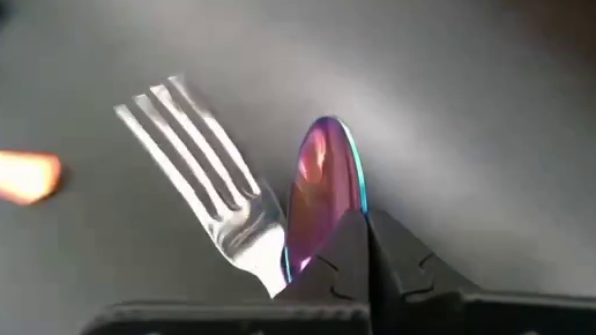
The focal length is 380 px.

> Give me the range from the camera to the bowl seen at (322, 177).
12.6 cm
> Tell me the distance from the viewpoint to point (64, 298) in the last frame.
16.7 cm
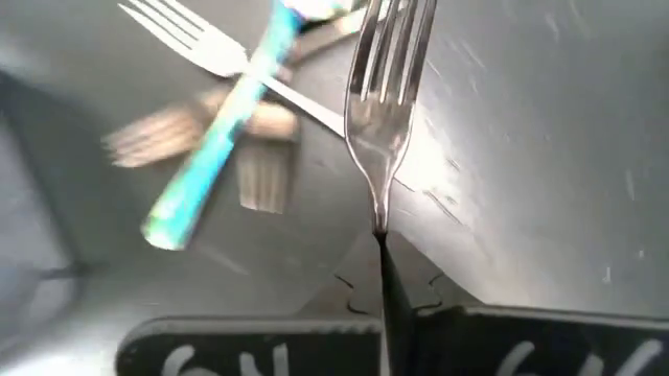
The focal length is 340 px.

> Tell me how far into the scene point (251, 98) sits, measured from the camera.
19.8 cm
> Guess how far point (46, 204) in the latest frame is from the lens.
20.3 cm
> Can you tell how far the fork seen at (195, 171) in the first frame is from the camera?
16.3 cm
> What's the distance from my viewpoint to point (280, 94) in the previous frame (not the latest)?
16.0 cm
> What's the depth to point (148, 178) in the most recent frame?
19.9 cm
